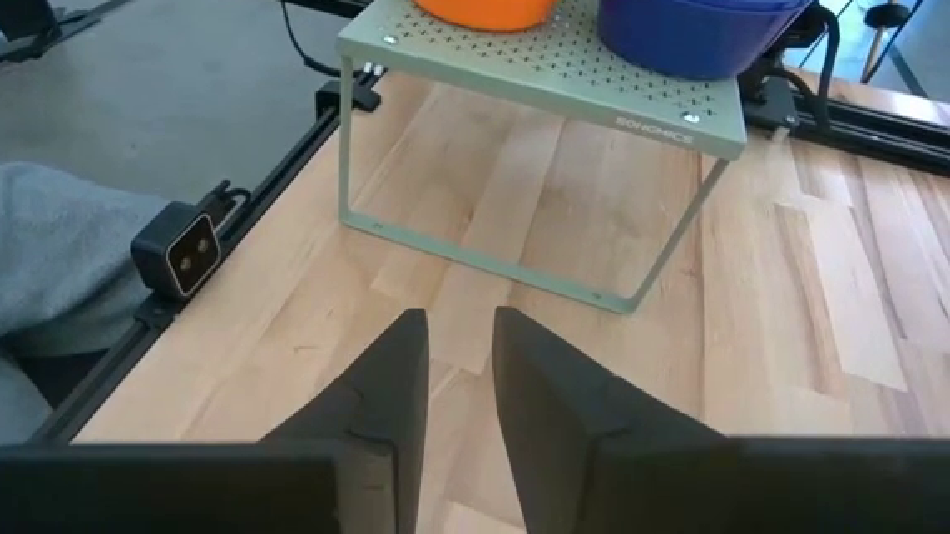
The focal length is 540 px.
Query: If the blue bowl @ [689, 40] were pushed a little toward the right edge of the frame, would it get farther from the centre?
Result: yes
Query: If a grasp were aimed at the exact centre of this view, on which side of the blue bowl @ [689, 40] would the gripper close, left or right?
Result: left
